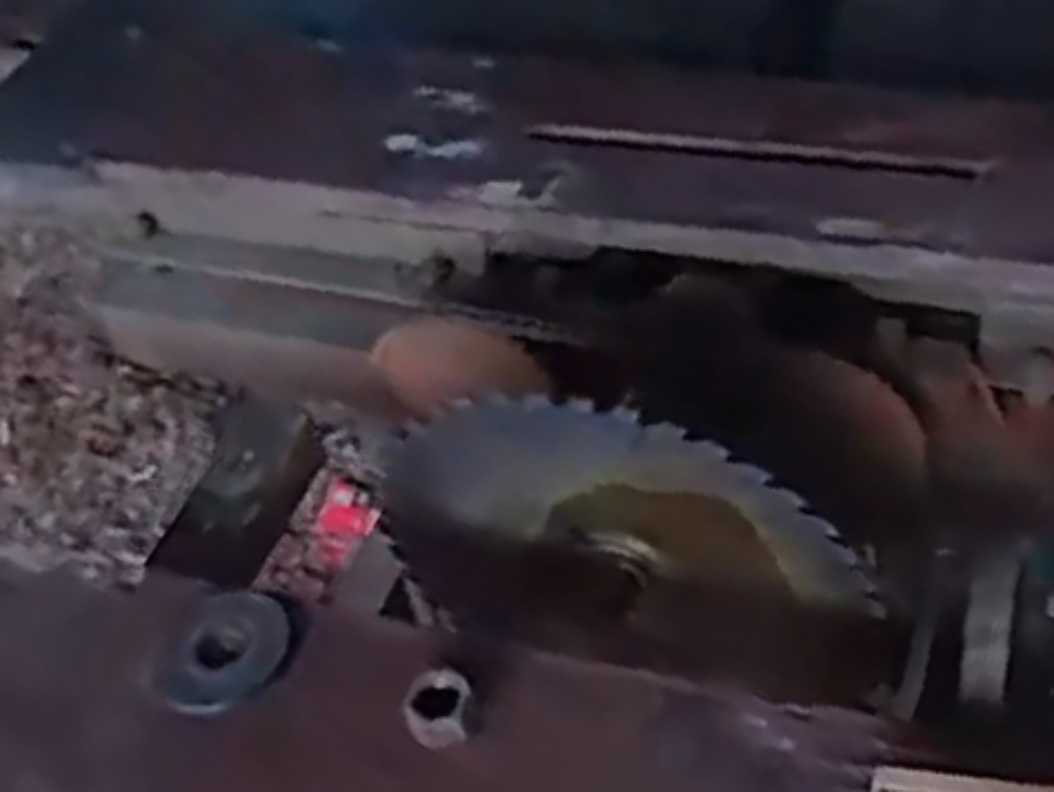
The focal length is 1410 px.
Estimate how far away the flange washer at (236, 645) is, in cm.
78.6
